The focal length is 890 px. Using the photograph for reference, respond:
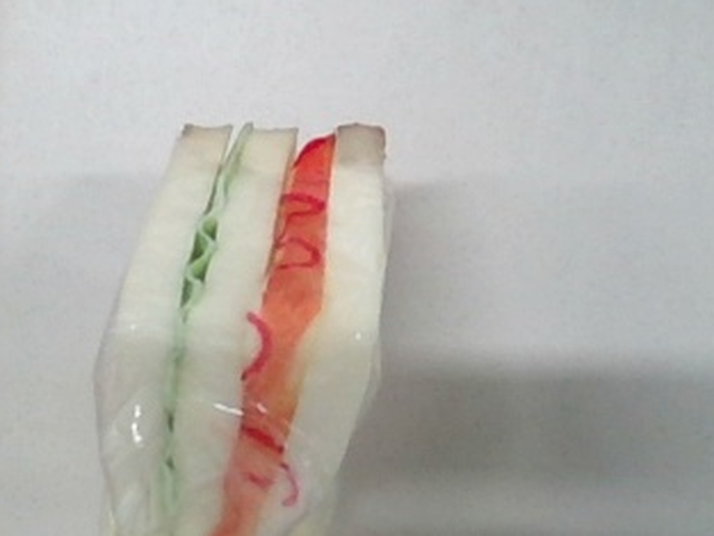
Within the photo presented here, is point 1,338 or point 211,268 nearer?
point 211,268

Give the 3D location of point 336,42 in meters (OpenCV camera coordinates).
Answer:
(-0.006, -0.062, 0.248)

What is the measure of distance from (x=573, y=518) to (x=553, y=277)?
7.0 centimetres

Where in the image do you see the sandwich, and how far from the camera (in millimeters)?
[247,384], 141 millimeters

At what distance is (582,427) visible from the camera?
25.6 centimetres

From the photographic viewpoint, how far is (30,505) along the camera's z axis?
0.831ft

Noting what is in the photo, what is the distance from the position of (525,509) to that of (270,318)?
0.140 m

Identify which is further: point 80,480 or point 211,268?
point 80,480

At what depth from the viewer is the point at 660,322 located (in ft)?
0.836

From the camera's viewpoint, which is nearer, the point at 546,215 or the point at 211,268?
the point at 211,268

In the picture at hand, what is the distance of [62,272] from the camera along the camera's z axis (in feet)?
0.820

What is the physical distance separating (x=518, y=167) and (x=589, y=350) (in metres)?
0.055

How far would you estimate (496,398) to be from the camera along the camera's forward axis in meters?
0.255

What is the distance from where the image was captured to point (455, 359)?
0.833 feet

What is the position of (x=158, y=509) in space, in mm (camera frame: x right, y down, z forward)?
(-31, 37, 133)

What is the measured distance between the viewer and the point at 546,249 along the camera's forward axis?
253 mm

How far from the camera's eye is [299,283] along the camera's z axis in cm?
15.5

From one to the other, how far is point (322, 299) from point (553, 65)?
12.8 centimetres
